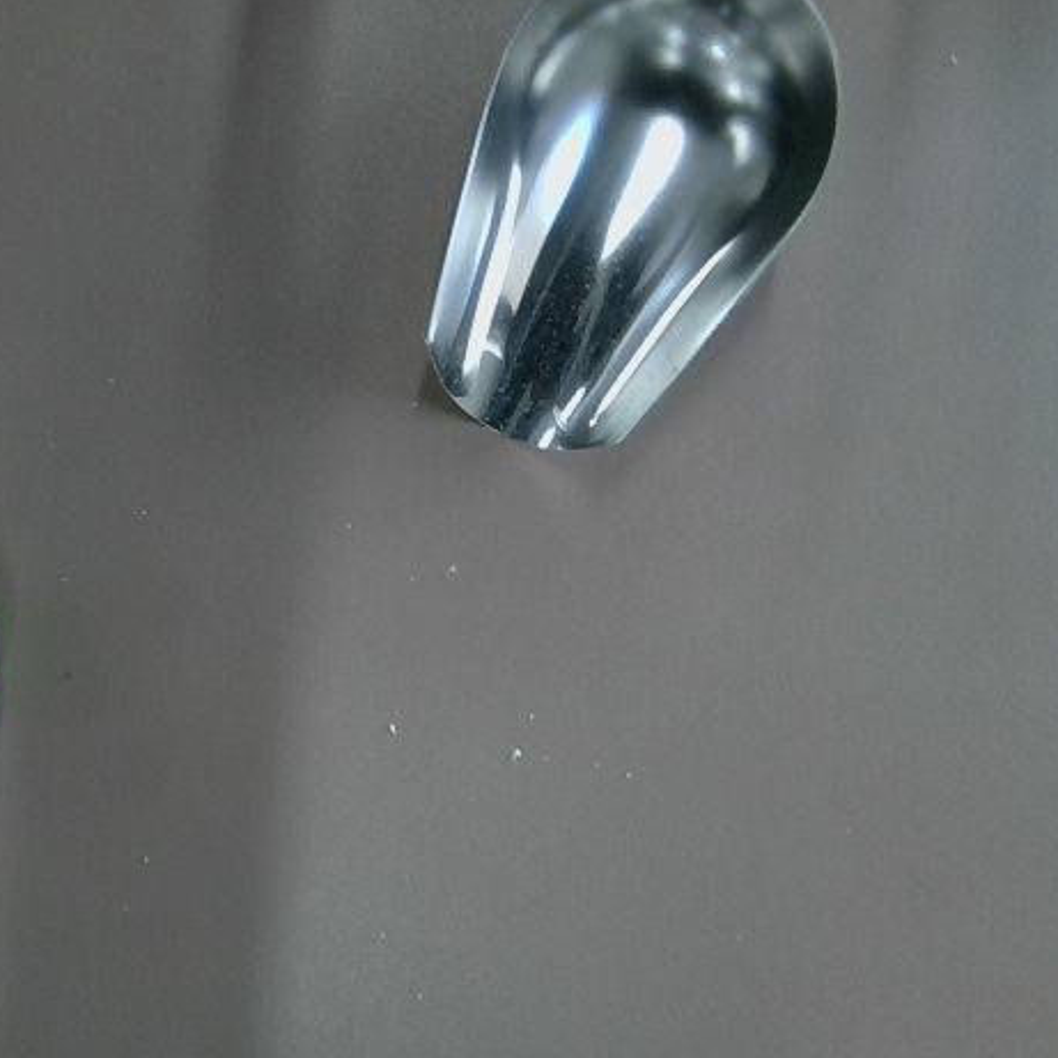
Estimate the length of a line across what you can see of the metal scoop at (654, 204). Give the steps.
Physical span ≈ 9.4 cm
Endpoints: (472, 144), (782, 247)
Span in pixels = √((782 - 472)² + (247 - 144)²) = 327 px
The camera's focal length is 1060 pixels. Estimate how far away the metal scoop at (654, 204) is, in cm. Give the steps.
Distance from the camera = focal length × physical span / span in pixels = 1060 × 9.4 / 327 = 30.5 cm
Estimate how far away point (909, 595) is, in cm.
33.7
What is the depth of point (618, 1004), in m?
0.342
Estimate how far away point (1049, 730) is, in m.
0.337
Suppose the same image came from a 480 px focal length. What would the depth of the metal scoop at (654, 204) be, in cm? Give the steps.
Distance from the camera = focal length × physical span / span in pixels = 480 × 9.4 / 327 = 13.8 cm
